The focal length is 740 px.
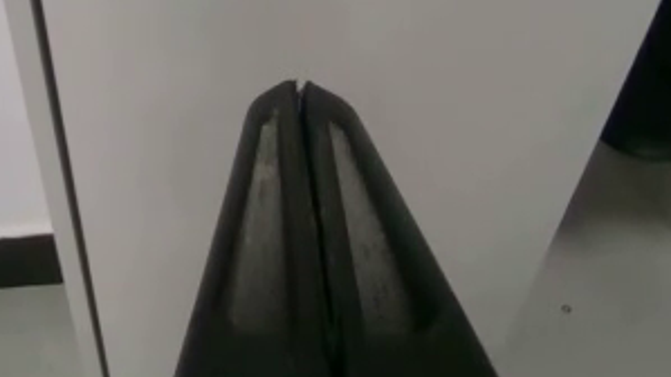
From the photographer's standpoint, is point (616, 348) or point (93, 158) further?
point (616, 348)

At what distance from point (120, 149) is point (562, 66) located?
0.593 ft

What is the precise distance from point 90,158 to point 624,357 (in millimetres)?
493

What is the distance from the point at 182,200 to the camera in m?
0.293

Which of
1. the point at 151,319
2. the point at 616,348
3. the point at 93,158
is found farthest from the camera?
the point at 616,348

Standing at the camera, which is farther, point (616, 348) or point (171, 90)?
point (616, 348)

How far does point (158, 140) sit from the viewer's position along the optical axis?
0.882 ft

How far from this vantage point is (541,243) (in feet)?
1.298

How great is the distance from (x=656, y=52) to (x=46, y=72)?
0.404 metres

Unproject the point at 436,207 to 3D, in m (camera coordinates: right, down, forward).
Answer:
(0.045, 0.008, 0.352)

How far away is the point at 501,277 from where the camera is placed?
40.8 cm

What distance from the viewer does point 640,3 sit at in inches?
11.66

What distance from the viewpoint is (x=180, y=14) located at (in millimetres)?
237

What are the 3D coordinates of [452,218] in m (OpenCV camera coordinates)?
(0.054, 0.014, 0.363)

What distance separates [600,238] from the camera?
2.274 feet

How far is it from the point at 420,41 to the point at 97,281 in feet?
0.560

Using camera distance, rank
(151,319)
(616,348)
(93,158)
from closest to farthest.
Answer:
(93,158) → (151,319) → (616,348)

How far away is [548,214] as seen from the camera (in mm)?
380

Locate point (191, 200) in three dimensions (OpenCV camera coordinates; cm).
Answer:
(-5.9, 0.5, 29.3)

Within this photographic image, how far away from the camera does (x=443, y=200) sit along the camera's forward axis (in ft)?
1.150

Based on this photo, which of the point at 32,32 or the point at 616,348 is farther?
the point at 616,348

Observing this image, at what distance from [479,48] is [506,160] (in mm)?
71

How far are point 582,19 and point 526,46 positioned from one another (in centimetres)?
2.3
